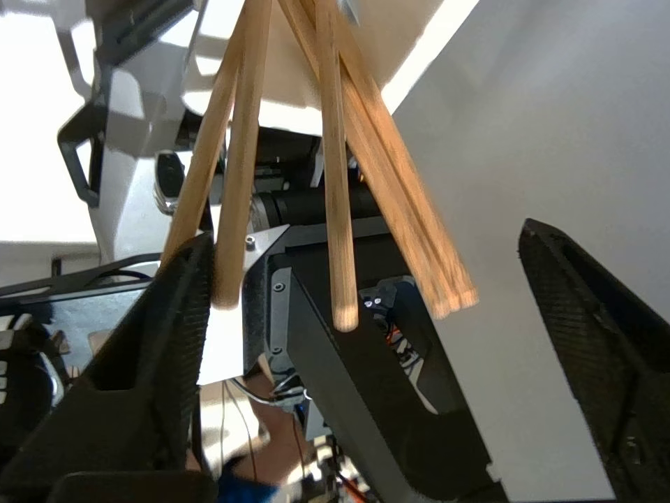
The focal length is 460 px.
Give the depth of the spot at pixel 146,75 relative to the camera. Measure in cm.
=> That's 48 cm.
What's the straight distance from the spot at pixel 296,347 over to the spot at pixel 245,313 in cm?
=> About 6 cm.
Need depth of the spot at pixel 245,313 from the camera. Measure in cm.
=> Around 41 cm.
Between the spot at pixel 405,425 and the spot at pixel 171,178, which is further from where the shot was taken?
=> That would be the spot at pixel 171,178.
